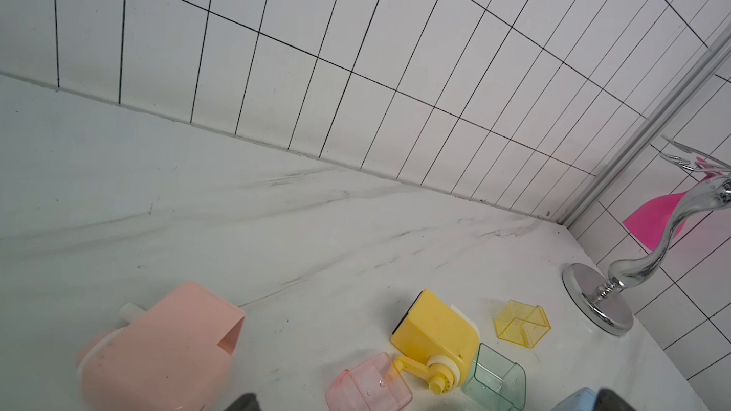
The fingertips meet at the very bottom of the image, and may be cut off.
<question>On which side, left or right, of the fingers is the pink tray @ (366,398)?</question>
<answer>My answer: left.</answer>
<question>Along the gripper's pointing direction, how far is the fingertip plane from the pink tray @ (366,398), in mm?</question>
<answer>Estimated 124 mm.</answer>
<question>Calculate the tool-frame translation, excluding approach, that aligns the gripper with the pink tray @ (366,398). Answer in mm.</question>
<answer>Go 38 mm left and 167 mm down.</answer>
